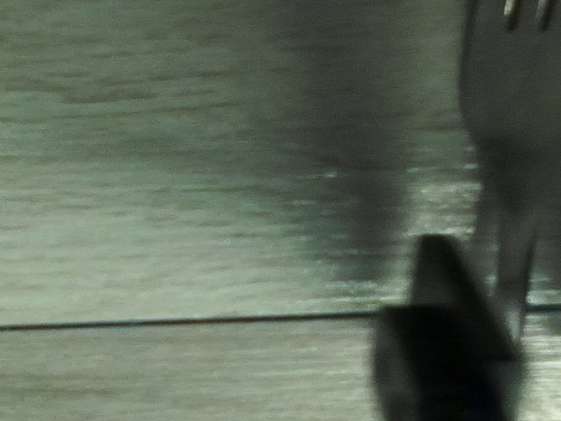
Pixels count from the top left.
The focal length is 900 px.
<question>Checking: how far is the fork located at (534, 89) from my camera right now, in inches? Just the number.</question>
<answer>6.3</answer>
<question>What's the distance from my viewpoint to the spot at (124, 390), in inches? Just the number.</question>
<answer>6.7</answer>
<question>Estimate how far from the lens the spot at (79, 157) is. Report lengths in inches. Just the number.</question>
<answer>6.2</answer>
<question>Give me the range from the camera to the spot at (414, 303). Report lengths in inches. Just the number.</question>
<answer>6.0</answer>
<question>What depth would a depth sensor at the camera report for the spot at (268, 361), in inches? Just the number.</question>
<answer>6.8</answer>
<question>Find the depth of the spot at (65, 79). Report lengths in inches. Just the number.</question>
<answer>6.0</answer>
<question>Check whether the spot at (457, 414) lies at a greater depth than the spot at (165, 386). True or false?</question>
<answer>False.</answer>
